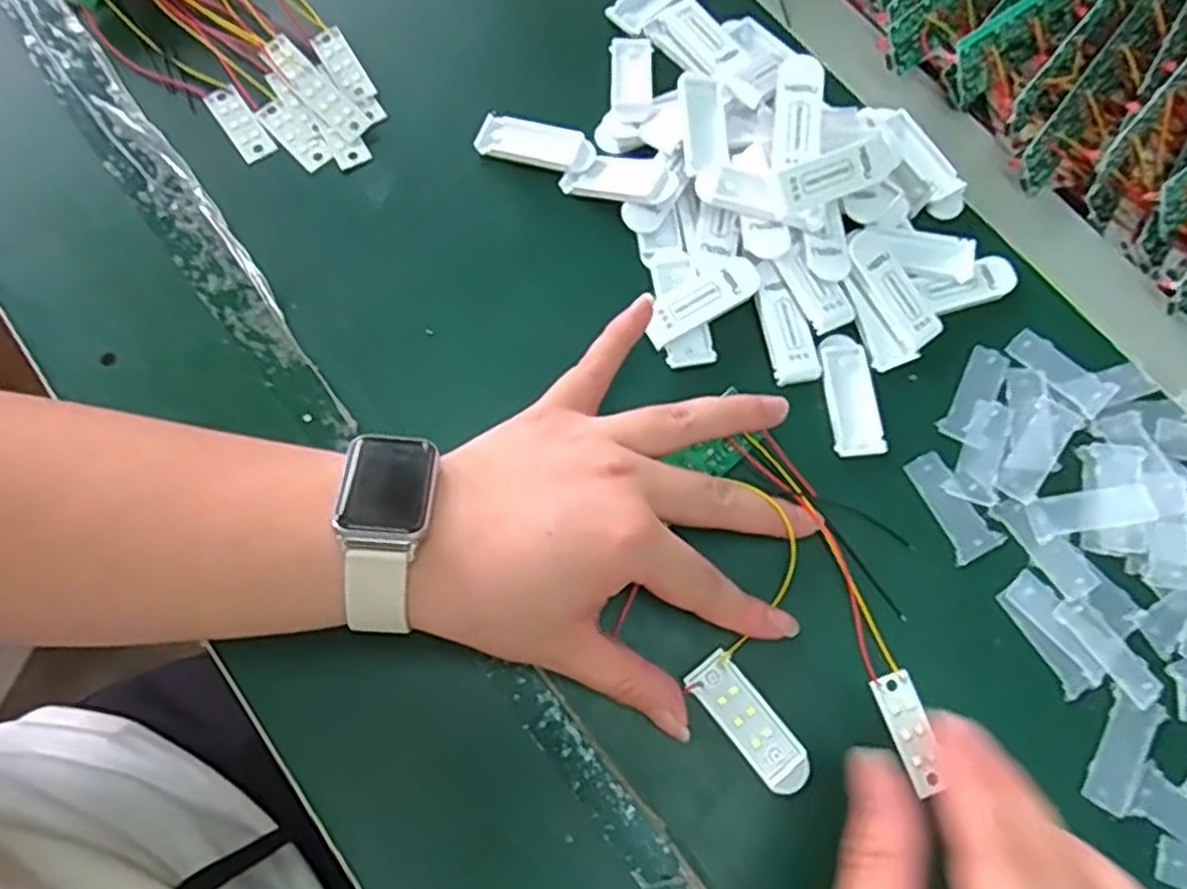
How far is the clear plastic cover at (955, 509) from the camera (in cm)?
33.7
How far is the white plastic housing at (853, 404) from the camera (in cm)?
35.1
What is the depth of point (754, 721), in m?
0.306
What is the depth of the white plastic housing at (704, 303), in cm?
35.5
